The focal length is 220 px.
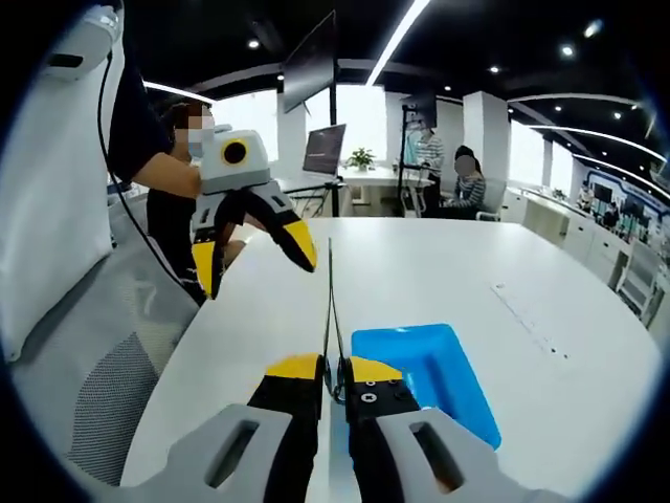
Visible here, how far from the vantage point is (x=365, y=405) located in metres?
0.066

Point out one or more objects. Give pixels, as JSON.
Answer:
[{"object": "tweezers", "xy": [332, 304]}]

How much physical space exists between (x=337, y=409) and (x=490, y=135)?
14.585 feet

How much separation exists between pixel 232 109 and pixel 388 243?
4.868m

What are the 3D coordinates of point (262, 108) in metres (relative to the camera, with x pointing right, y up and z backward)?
(-1.523, 3.033, -3.622)

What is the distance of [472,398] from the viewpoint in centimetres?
15.1

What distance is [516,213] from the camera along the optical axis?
2.250m

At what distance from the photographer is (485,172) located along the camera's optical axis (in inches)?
122.38

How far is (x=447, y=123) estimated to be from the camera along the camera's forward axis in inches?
137.56

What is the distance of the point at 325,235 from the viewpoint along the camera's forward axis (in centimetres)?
65.2

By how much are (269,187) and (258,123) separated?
4.674m

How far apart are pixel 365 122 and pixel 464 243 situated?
402.3 centimetres

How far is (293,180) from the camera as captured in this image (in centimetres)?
91.5

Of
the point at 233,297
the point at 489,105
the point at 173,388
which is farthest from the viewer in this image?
the point at 489,105

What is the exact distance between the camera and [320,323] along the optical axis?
322mm

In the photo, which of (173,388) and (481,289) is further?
(481,289)

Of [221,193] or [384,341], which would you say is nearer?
[221,193]

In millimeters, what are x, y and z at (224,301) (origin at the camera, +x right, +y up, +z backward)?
(-204, -82, -361)
